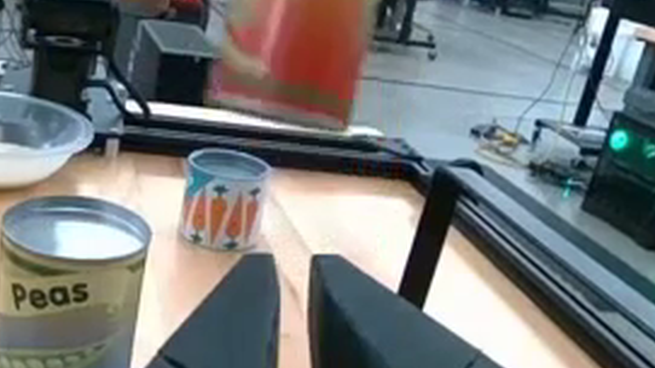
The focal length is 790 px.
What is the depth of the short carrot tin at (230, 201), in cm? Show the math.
Real size ≈ 5.7 cm
Edges: (184, 192), (260, 207)
Apparent size = √((260 − 184)² + (207 − 192)²) = 77 px
Distance from the camera = focal length × real size ÷ apparent size = 790 × 5.7 ÷ 77 = 58.5 cm
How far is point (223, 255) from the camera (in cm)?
57.5
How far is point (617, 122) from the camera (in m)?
3.457
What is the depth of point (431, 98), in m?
4.547
